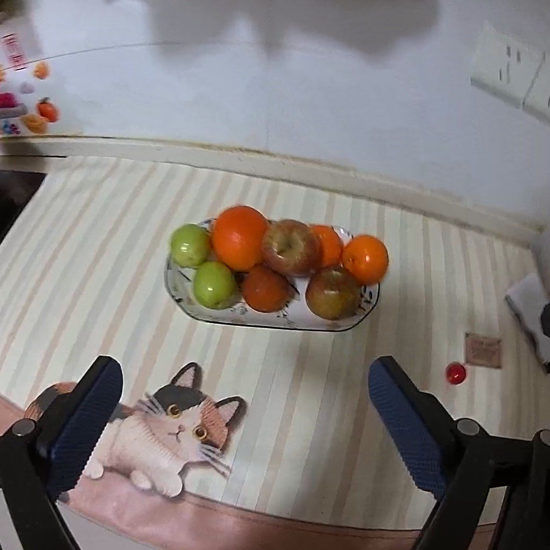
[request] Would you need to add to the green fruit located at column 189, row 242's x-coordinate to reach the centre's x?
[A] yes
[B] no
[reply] A
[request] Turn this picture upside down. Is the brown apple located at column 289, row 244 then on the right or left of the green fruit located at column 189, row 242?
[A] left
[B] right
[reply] A
